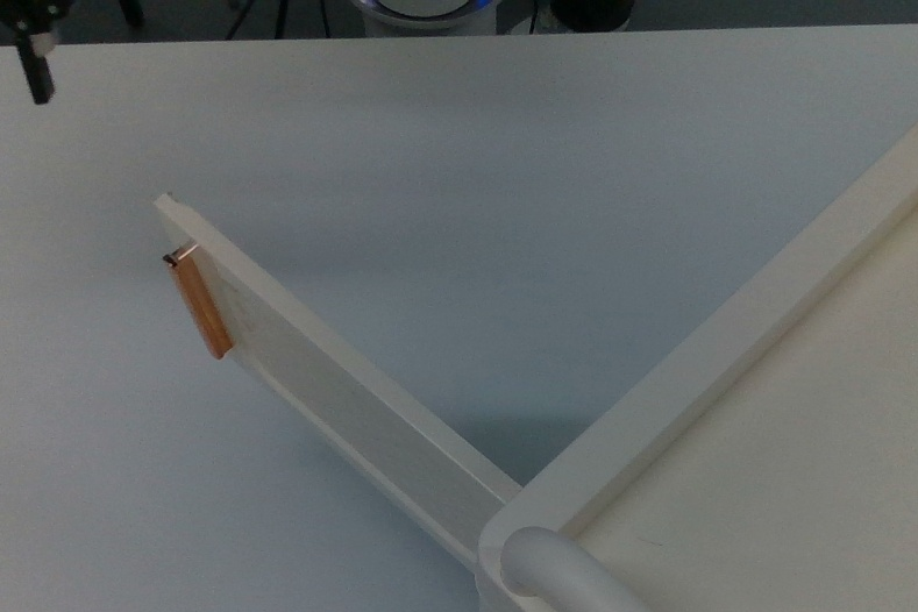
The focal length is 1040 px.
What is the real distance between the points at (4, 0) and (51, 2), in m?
0.024
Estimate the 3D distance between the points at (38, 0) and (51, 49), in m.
0.033
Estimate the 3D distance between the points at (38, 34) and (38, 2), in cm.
1.9
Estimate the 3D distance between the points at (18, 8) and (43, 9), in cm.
1.3
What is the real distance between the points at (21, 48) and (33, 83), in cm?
1.9
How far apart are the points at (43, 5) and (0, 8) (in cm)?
2.2
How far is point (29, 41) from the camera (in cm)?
55.6
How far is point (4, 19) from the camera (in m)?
0.543
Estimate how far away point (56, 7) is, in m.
0.543
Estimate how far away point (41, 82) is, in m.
0.566
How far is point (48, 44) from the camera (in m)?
0.567
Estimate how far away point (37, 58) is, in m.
0.562
